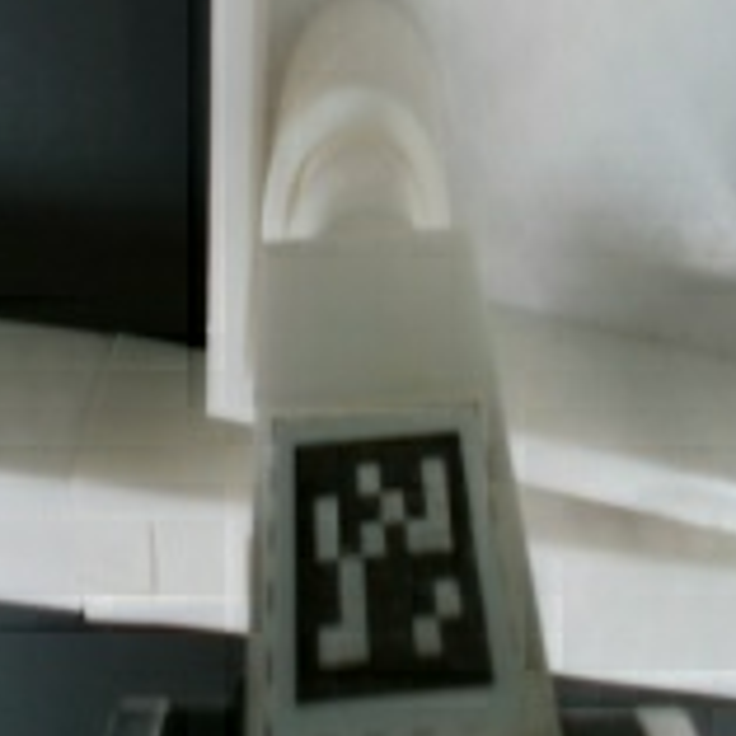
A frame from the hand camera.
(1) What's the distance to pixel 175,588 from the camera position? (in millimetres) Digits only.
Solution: 155
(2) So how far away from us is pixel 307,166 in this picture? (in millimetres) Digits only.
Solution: 111
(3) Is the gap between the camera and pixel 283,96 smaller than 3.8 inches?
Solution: No
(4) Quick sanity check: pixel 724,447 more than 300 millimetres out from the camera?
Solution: No
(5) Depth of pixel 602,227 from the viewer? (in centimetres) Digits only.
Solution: 15.7
